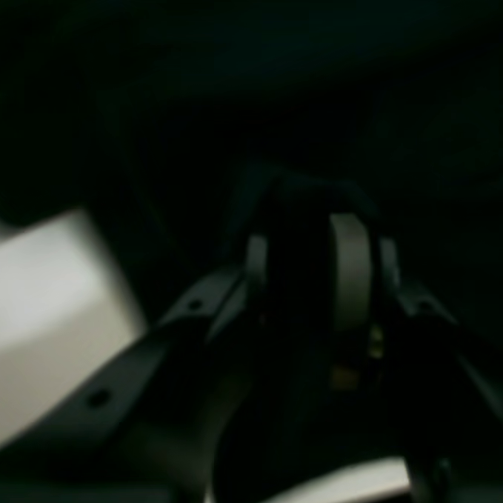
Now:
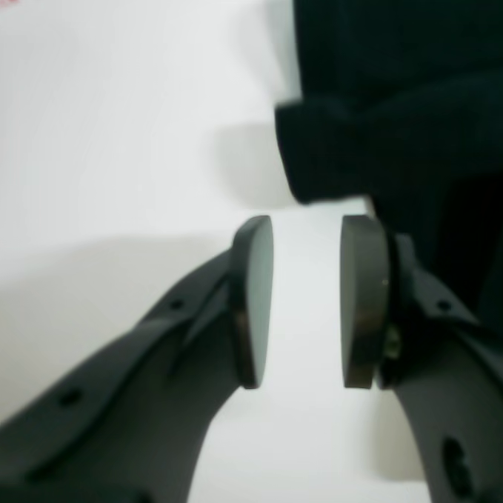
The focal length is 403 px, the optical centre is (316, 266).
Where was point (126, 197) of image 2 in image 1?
out of view
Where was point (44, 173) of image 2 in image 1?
out of view
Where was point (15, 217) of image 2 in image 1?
out of view
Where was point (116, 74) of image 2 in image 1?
out of view
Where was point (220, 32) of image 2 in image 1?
out of view
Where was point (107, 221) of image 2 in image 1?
out of view
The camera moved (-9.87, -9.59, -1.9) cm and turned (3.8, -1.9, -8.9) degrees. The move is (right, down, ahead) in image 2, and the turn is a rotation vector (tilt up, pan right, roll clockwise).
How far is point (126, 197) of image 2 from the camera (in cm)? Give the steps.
Same point in image 1: out of view, so can't triangulate
Estimated depth ≈ 16.9 cm
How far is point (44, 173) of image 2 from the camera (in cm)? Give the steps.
Same point in image 1: out of view, so can't triangulate
Estimated depth ≈ 17.5 cm
